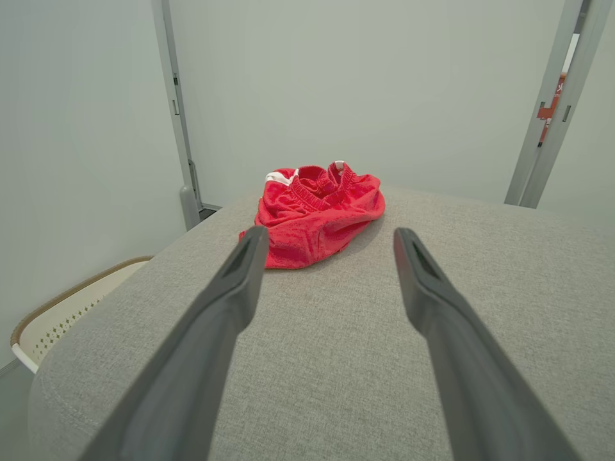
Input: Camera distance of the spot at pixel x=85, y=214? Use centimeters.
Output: 64.7cm
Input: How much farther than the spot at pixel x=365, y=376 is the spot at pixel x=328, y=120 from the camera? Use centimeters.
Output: 60.9cm
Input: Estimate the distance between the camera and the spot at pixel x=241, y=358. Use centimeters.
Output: 26.3cm
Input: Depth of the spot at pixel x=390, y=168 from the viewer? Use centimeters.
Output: 85.5cm
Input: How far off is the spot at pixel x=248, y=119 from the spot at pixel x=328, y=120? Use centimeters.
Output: 25.7cm
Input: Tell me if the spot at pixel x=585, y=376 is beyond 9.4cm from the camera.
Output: yes
